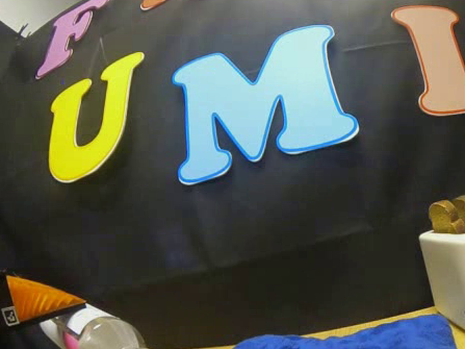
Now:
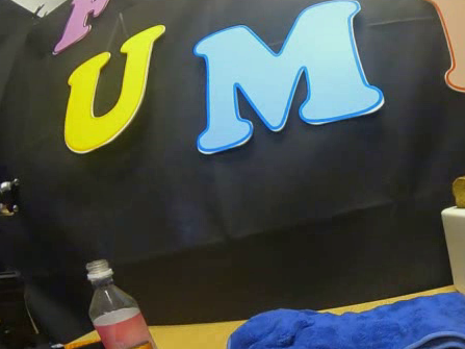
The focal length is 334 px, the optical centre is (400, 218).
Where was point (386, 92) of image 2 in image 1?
[361, 119]
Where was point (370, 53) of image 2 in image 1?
[345, 80]
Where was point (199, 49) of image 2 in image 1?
[177, 78]
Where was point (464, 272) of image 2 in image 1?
[443, 294]
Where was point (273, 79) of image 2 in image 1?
[250, 109]
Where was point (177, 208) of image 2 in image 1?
[162, 237]
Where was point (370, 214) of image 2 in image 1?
[350, 239]
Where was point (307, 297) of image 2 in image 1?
[291, 323]
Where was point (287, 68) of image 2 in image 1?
[264, 97]
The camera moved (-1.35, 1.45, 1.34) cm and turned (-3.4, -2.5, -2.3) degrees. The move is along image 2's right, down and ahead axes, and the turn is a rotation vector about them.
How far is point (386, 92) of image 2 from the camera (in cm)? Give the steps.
In image 1: (361, 119)
Lens distortion: too large to triangulate
Depth ~ 63.1 cm
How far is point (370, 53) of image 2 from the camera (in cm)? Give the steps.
In image 1: (345, 80)
Lens distortion: too large to triangulate
Depth ~ 62.8 cm
